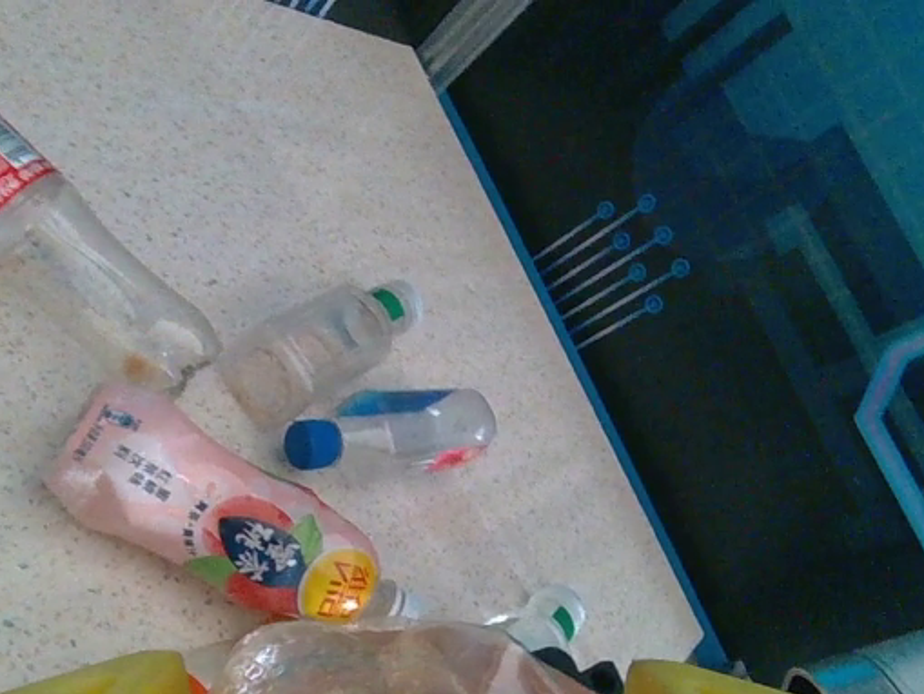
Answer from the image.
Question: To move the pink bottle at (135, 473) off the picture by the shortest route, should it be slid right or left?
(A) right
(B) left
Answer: (B)

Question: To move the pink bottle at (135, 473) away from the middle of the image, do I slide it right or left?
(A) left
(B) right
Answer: (A)

